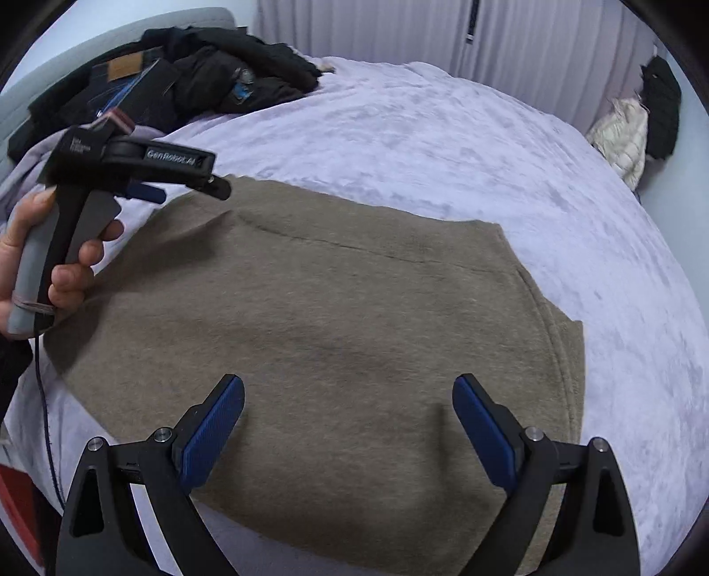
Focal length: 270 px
How far does pixel (170,416) lie from the point of view of this shot?
A: 18 cm
B: 12 cm
C: 6 cm
D: 8 cm
Answer: B: 12 cm
camera to pixel (403,181) longer than camera to the tan knit sweater at (336,319)?
A: Yes
B: No
Answer: A: Yes
What's the distance to pixel (548,209) from the camera position?
A: 28 cm
B: 106 cm
C: 14 cm
D: 55 cm
Answer: A: 28 cm
Which one is more in the foreground, pixel (151,289) or pixel (492,206)?
A: pixel (492,206)
B: pixel (151,289)
Answer: B: pixel (151,289)
How far back from the lens is pixel (157,134)?
A: 42 cm
B: 92 cm
C: 19 cm
Answer: A: 42 cm
Let me know the depth of pixel (279,296).
A: 19 cm
B: 38 cm
C: 76 cm
D: 154 cm
Answer: A: 19 cm
